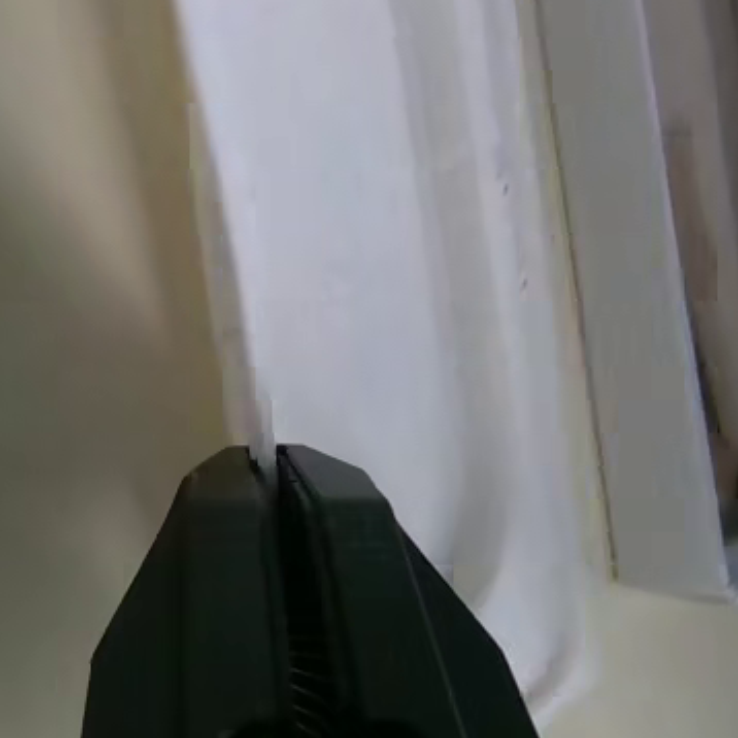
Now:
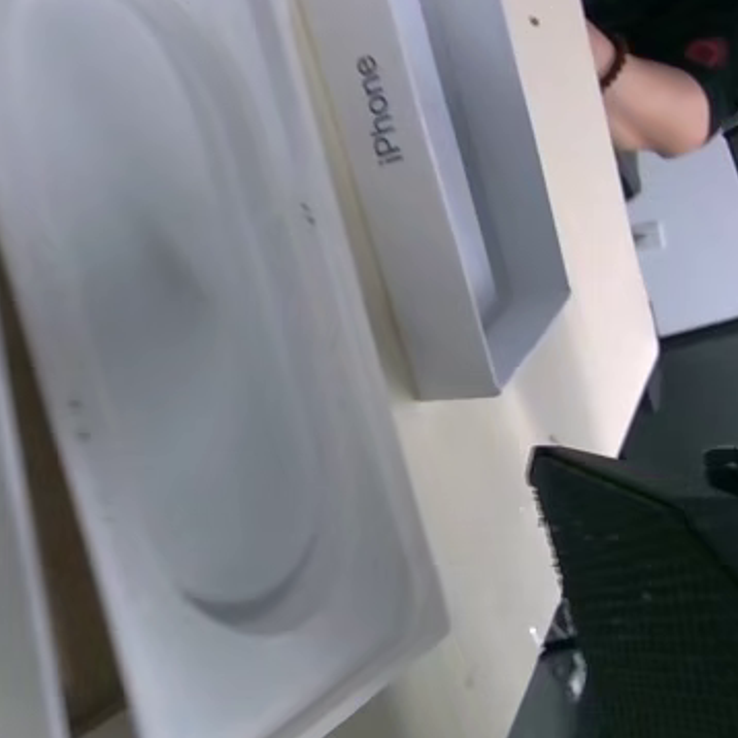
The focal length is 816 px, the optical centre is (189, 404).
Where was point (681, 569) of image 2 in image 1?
on the gripper
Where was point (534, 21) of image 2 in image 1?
out of view
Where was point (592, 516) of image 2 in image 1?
on the gripper
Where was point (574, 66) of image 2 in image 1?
out of view
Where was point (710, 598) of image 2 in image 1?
on the gripper
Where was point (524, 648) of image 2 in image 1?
out of view
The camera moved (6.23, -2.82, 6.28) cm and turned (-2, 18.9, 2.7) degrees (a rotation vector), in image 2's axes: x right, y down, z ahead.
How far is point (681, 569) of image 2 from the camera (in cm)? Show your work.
Same point in image 1: it moves with the camera, so can't triangulate
Depth by eye ≈ 7.2 cm
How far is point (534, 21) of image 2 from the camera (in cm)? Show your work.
Same point in image 1: out of view, so can't triangulate
Depth by eye ≈ 42.8 cm
